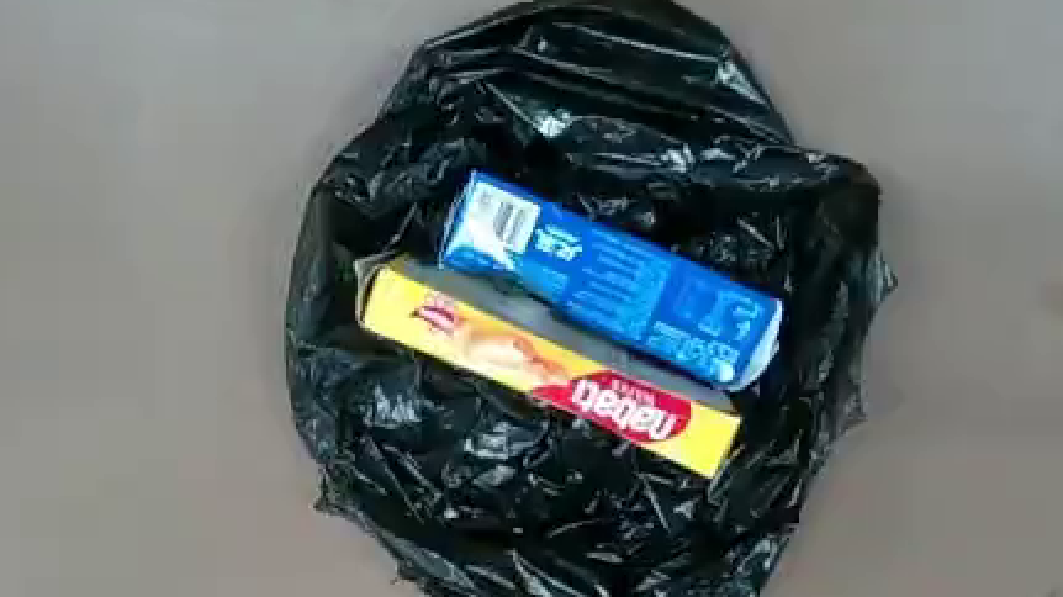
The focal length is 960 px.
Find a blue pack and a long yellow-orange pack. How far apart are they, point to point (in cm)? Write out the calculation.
Blue pack: pixel (607, 279), depth ≈ 50.0 cm
Long yellow-orange pack: pixel (551, 373), depth ≈ 48.1 cm
Offset across the image ≈ 5.7 cm
Depth offset = 50.0 − 48.1 = 1.9 cm
Total distance = √(offset across the image² + depth offset²) = √(5.7² + 1.9²) = 6.0 cm
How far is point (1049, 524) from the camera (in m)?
0.63
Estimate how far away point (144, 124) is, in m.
0.52
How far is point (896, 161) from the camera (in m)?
0.54
